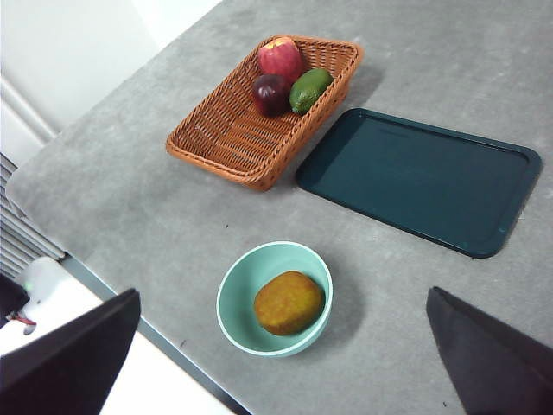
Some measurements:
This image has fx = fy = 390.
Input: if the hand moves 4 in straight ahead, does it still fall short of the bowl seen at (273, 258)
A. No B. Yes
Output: B
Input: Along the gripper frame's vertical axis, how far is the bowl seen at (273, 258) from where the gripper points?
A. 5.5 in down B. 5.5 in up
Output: A
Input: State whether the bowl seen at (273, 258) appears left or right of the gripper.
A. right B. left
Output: B
